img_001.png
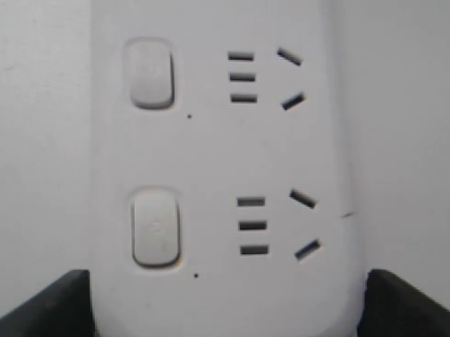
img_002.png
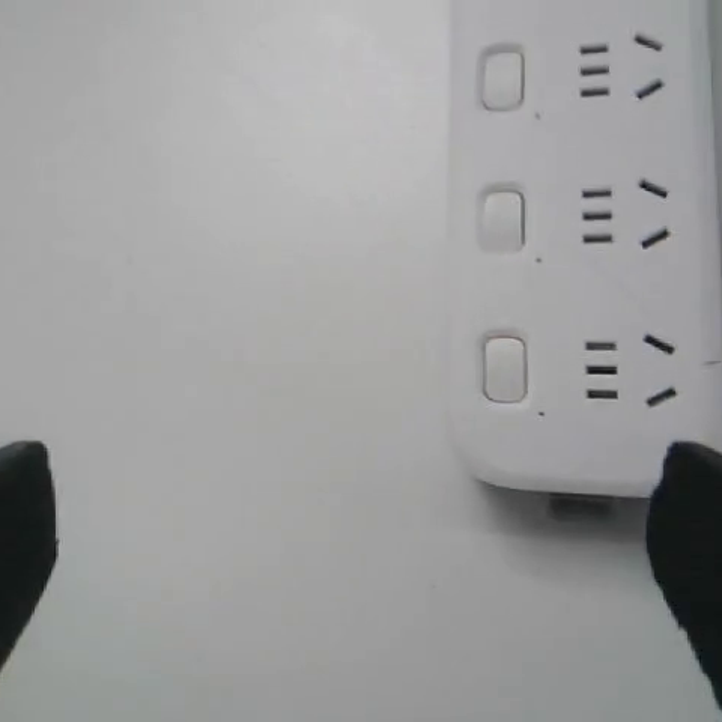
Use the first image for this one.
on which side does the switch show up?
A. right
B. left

B

